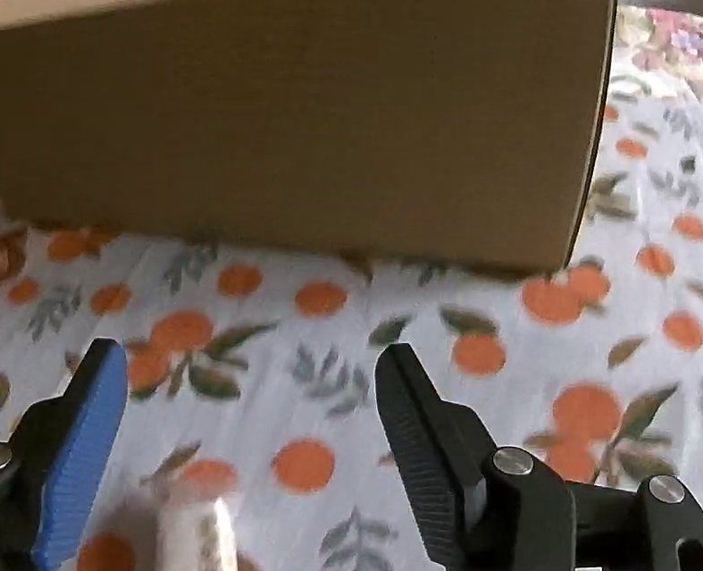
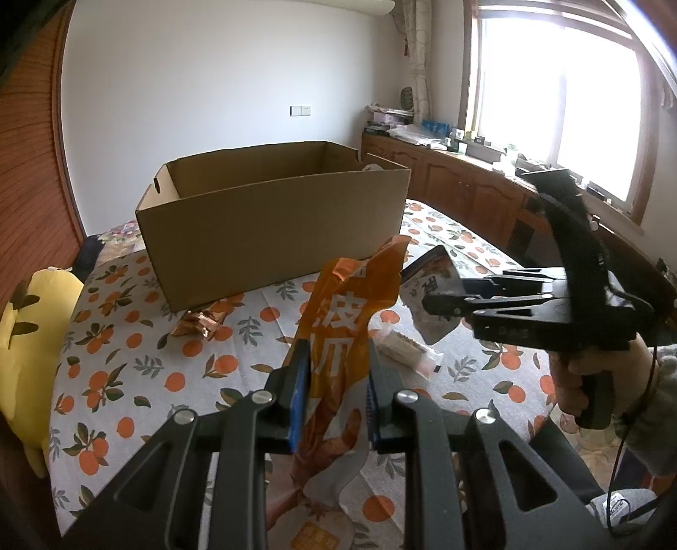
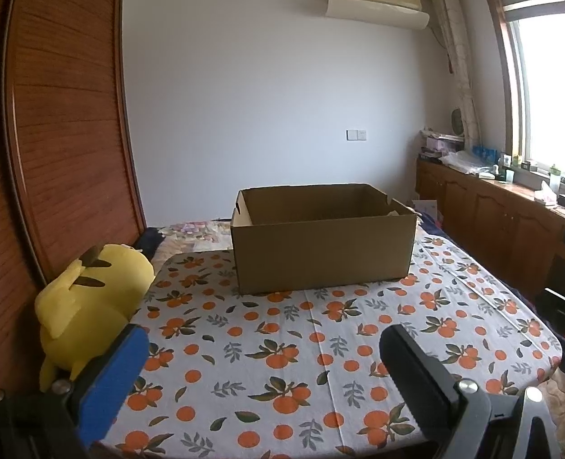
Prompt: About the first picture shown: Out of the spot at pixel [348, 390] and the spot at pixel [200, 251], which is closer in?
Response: the spot at pixel [348, 390]

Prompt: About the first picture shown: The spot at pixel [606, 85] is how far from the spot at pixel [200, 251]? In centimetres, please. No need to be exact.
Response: roughly 19 centimetres

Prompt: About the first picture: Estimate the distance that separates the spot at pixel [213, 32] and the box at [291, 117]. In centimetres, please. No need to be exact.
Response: roughly 4 centimetres

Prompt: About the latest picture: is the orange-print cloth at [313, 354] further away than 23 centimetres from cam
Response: yes

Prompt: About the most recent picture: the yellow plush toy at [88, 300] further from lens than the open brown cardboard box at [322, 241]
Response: yes

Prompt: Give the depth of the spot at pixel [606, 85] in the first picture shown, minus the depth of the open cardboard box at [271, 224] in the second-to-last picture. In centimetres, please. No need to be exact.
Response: -8 centimetres

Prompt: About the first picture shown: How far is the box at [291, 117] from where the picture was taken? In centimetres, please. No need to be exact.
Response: roughly 19 centimetres

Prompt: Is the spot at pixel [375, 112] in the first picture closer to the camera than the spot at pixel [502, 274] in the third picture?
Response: yes

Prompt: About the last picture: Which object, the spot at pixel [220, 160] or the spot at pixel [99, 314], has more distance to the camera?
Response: the spot at pixel [220, 160]

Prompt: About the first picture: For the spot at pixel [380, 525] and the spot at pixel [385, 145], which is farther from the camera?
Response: the spot at pixel [385, 145]

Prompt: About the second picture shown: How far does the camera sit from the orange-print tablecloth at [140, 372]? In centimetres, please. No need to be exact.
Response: roughly 18 centimetres

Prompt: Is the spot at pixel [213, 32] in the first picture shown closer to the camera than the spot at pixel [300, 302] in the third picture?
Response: yes

